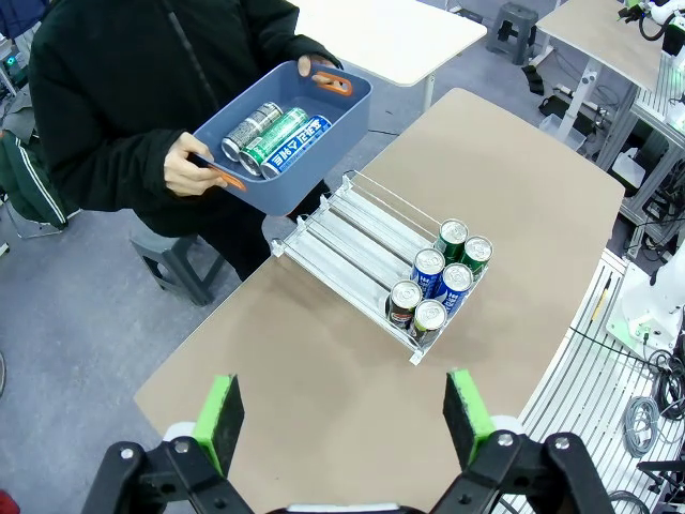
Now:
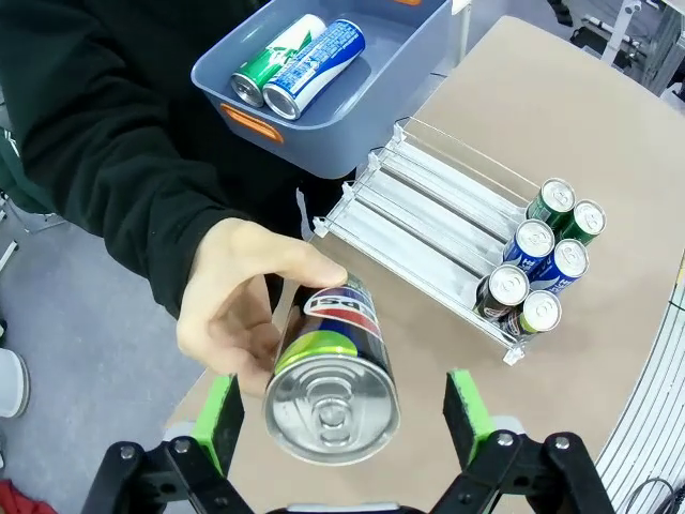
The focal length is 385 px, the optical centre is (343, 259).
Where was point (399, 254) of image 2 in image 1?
[334, 273]
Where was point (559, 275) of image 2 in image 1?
[447, 290]
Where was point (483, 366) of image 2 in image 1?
[392, 365]
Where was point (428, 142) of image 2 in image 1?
[369, 191]
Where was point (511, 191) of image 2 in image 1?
[430, 232]
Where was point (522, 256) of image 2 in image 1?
[419, 274]
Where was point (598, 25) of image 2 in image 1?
[569, 94]
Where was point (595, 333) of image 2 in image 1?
[493, 347]
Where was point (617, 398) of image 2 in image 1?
[512, 402]
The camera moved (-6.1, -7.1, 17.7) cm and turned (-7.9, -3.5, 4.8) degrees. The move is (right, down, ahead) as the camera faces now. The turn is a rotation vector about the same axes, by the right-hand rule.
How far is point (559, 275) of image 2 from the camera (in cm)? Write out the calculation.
Same point in image 1: (447, 290)
Lens distortion: too large to triangulate
Depth ≈ 42.9 cm
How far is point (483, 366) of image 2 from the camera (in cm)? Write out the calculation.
Same point in image 1: (392, 365)
Lens distortion: too large to triangulate
Depth ≈ 53.0 cm
